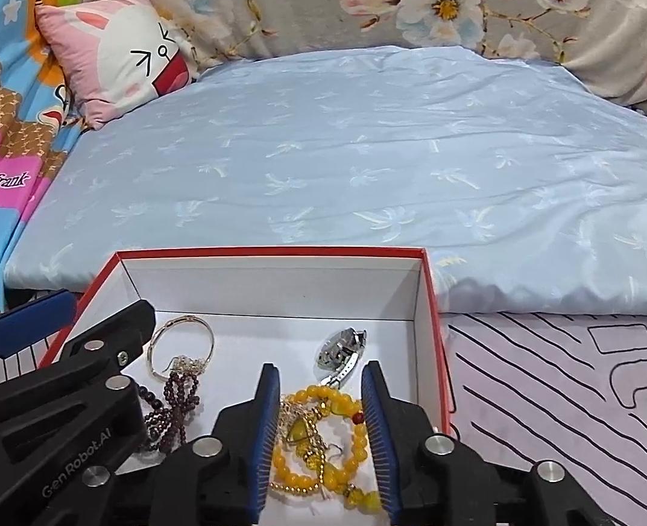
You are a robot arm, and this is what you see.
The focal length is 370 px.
Comparing the spot at (585,57) with the spot at (231,353), the object at greater depth is the spot at (585,57).
The real-world distance between the spot at (577,367) and the spot at (585,57) is approximately 0.93 meters.
The spot at (220,511) sits 0.06 meters from the camera.
From the viewpoint of this photo, the spot at (31,119) is 0.50 meters away.
Comparing the spot at (577,367) with the spot at (433,175), the object at greater depth is the spot at (433,175).
